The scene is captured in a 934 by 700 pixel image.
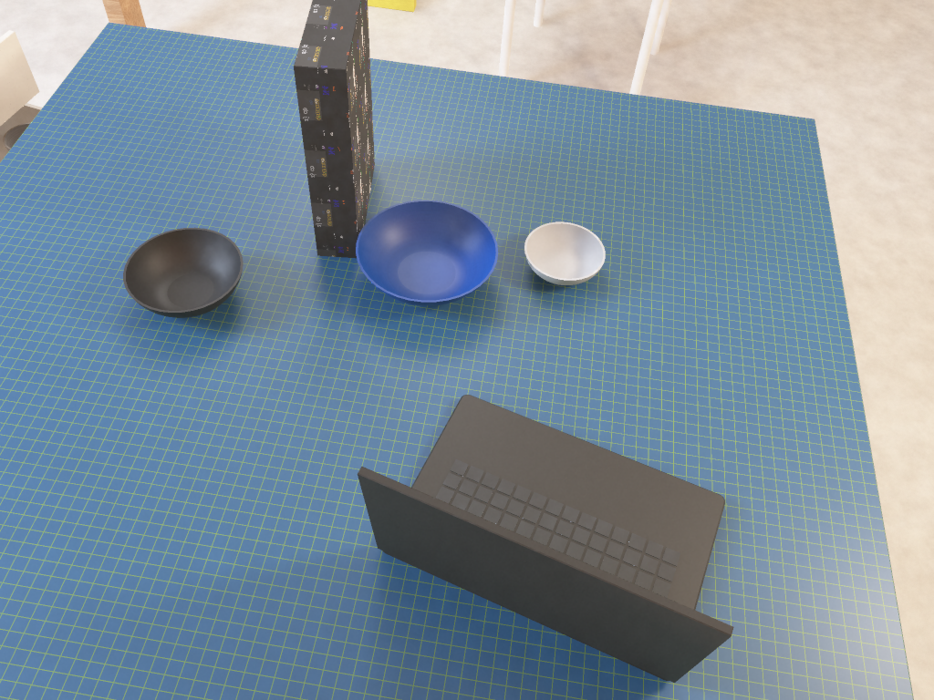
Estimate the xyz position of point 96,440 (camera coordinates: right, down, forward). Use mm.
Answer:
(-421, 103, 943)

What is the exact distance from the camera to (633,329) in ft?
3.56

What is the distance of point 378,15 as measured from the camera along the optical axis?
104.41 inches

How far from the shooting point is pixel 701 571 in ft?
2.86

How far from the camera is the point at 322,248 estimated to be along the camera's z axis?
3.685 feet

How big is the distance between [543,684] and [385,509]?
239mm

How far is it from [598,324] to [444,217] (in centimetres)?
26.0

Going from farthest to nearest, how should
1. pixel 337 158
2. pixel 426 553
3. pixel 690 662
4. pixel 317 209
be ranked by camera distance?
1. pixel 317 209
2. pixel 337 158
3. pixel 426 553
4. pixel 690 662

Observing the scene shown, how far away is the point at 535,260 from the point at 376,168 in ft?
0.98

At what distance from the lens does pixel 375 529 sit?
2.679 ft

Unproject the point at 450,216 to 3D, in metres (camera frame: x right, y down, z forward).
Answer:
(-0.023, -0.185, 1.146)

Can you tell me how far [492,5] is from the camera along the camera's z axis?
107.12 inches

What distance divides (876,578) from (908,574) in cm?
81.0

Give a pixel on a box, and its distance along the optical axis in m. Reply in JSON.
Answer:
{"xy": [337, 120], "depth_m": 0.957}

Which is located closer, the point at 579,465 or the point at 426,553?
the point at 426,553

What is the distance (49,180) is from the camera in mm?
1199

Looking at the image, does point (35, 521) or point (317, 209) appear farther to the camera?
point (317, 209)

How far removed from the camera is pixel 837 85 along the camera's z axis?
2549 mm
